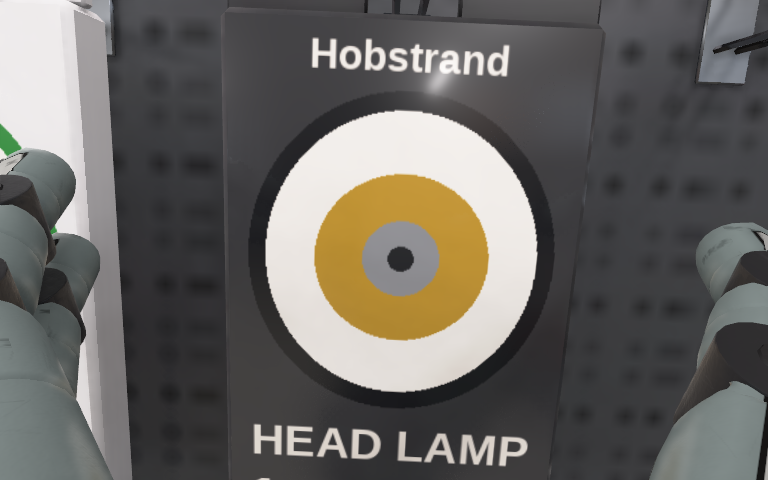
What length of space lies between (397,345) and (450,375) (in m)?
0.023

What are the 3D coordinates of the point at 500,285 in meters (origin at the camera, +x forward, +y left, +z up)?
(0.175, -0.043, -0.017)

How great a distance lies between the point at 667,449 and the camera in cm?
6.7

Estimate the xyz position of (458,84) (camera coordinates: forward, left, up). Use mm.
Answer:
(162, -25, 53)

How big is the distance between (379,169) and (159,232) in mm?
189

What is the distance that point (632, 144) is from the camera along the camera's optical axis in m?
0.282

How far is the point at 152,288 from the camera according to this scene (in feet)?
0.993

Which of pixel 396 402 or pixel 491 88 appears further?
pixel 396 402

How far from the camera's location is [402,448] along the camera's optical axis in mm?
188

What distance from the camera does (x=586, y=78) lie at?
0.527 feet

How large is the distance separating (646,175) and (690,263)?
2.47 inches

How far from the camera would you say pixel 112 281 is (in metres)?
0.193

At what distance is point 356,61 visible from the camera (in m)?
0.161

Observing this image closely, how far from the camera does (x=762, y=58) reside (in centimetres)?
27.2

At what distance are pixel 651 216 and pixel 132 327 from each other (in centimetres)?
33.2

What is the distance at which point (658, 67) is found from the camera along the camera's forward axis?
10.76 inches

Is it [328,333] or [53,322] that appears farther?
[328,333]

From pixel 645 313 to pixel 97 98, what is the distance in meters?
0.314

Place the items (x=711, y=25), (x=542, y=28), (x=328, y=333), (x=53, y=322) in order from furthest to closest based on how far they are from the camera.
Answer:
(x=711, y=25), (x=328, y=333), (x=542, y=28), (x=53, y=322)

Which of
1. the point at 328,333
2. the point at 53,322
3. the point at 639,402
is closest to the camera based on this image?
the point at 53,322

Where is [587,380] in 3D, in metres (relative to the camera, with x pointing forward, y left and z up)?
(0.310, -0.132, -0.091)

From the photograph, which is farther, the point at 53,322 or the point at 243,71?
the point at 243,71

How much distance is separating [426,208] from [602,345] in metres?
0.200
